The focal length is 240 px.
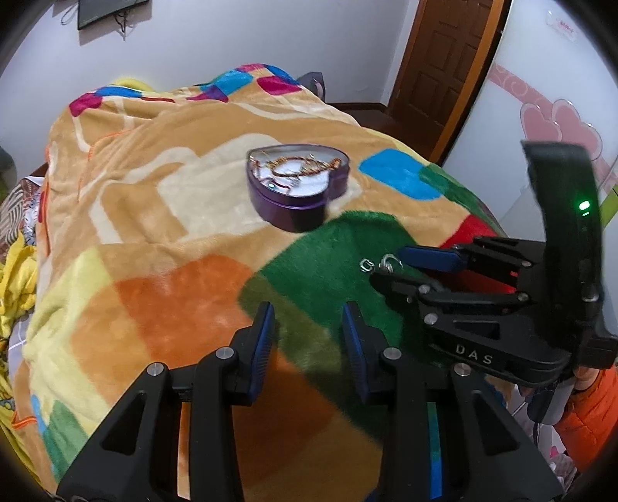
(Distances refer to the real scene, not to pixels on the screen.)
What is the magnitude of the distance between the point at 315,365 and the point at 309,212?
0.111m

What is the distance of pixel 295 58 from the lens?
118.6cm

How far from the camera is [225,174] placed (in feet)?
0.761

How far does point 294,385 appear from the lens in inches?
4.44

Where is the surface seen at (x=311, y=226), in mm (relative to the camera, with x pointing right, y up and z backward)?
(1, 18, -192)

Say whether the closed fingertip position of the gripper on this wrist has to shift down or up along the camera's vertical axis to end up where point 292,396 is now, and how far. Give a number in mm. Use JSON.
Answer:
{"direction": "down", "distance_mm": 43}

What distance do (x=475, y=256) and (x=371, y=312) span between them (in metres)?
0.090

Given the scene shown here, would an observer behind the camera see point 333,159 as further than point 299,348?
Yes

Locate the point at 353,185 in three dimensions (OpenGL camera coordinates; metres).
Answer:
(0.046, 0.068, -0.245)

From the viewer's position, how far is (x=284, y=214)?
18.2cm

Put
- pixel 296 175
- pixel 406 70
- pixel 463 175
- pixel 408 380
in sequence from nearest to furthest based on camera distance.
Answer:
pixel 408 380 < pixel 296 175 < pixel 463 175 < pixel 406 70

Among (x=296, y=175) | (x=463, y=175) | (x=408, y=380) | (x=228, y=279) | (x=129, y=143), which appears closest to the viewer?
(x=408, y=380)

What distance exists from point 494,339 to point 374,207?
16.2cm

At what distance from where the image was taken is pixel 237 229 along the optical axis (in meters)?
0.185

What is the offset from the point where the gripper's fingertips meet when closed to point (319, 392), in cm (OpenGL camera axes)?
(0.6, -4.5, 1.6)

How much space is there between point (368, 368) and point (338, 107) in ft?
6.819

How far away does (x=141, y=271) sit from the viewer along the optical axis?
13.3cm

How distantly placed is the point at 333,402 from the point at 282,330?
0.053m

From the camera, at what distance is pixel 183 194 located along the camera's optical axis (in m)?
0.203

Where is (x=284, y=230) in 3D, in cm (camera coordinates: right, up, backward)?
(-2.1, 1.5, -19.3)

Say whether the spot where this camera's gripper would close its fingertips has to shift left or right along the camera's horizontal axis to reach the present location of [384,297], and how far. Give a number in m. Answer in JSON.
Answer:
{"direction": "right", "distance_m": 0.054}

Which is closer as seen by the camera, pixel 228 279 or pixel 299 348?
pixel 299 348

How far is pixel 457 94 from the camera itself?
1.209 metres

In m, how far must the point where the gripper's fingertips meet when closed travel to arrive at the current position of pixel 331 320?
0.026

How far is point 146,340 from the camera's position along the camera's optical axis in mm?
95

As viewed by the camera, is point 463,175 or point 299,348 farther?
point 463,175

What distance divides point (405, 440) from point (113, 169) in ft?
1.160
